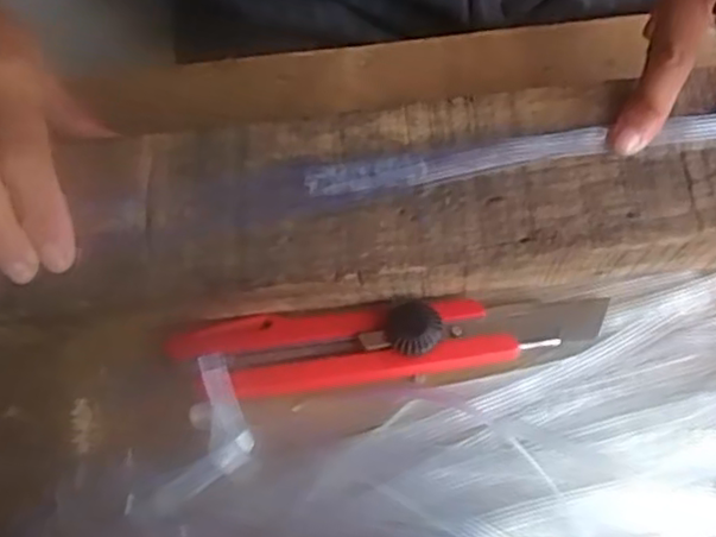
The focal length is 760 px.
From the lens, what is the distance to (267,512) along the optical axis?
290 mm

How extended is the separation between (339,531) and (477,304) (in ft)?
0.327

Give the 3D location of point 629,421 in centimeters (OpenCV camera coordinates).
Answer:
(10.6, 5.9, 29.5)

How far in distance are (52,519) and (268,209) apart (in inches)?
5.69

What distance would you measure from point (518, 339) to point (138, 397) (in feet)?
0.517

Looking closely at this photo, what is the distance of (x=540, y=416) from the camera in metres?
0.295

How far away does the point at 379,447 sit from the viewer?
29.4cm

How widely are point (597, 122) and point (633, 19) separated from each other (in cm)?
9.1

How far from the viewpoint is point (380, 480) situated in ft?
0.949

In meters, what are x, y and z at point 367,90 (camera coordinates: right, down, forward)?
(0.005, -0.081, 0.341)

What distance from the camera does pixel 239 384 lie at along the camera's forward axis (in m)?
0.297

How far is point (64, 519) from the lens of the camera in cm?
30.1

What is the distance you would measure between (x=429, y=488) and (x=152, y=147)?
16.6cm

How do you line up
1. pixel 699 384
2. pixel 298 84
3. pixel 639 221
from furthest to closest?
pixel 298 84 > pixel 699 384 > pixel 639 221

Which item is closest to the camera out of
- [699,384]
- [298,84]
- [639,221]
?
[639,221]

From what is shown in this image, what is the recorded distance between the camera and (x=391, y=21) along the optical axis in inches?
16.14

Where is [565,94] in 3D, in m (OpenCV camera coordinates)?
(0.079, -0.066, 0.280)

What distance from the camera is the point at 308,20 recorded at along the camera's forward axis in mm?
400

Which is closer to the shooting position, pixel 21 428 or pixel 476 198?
pixel 476 198

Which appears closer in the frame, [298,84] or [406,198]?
[406,198]

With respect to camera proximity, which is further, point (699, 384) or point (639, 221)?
point (699, 384)

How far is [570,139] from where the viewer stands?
27.5 centimetres

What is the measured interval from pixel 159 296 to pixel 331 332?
6.9cm
